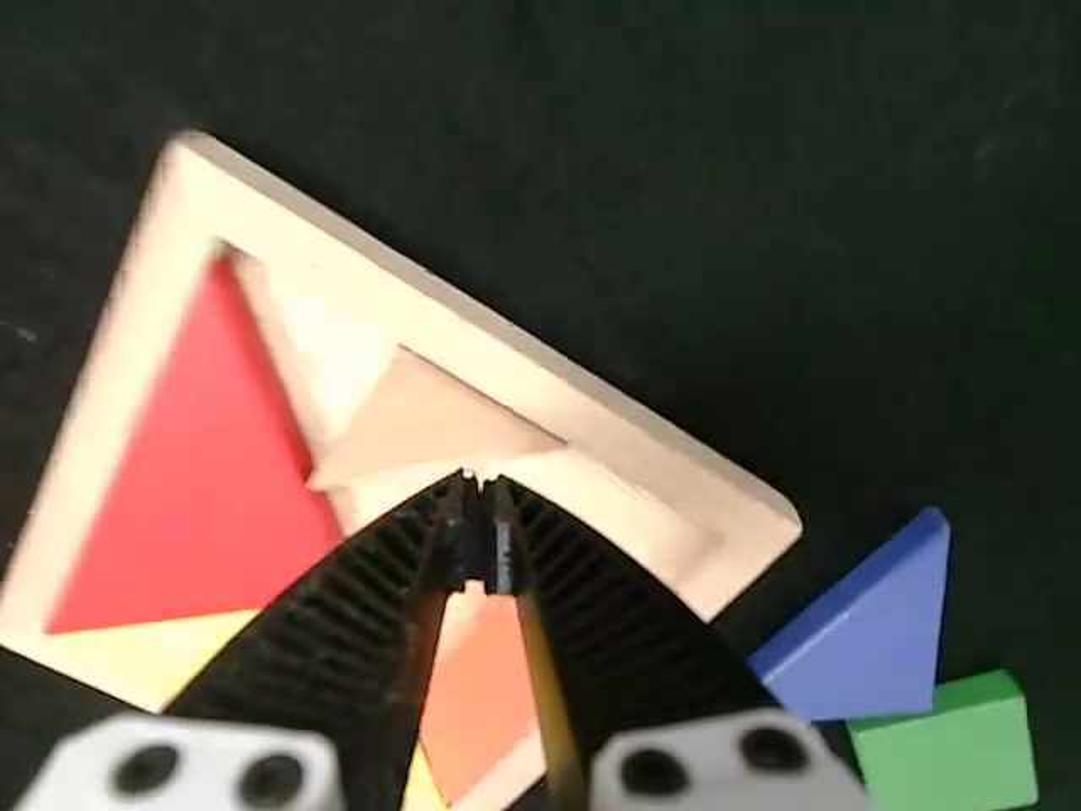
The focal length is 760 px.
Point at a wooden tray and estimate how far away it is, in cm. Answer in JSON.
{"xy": [507, 335], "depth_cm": 12.9}
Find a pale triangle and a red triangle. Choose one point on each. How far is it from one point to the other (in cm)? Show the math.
Pale triangle: pixel (423, 433), depth ~ 13.9 cm
Red triangle: pixel (188, 458), depth ~ 14.1 cm
Gap across the image ~ 4.4 cm
Depth gap = 14.1 - 13.9 = 0.2 cm
Straight-line distance = sqrt(gap across the image**2 + depth gap**2) = sqrt(4.4**2 + 0.2**2) = 4.4 cm
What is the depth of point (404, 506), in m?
0.117
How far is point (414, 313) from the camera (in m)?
0.126
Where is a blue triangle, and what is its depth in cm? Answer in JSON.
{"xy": [867, 629], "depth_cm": 14.9}
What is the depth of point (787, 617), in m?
0.160
